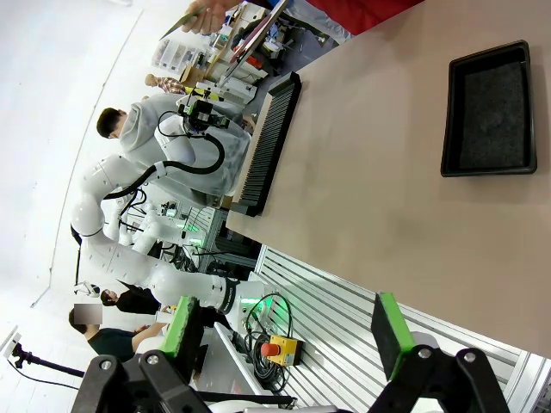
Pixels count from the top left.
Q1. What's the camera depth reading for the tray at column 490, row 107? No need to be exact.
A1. Estimated at 0.3 m.

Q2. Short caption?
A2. Robot workspace in a busy lab

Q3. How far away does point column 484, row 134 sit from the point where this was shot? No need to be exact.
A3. Maybe 0.3 m.

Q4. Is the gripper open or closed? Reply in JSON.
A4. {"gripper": "open"}

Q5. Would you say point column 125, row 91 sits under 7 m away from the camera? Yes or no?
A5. Yes

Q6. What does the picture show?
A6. A sideways view past gripper fingers of a brown tabletop with a black tray, a white robot arm beside it, and people in a workshop behind.

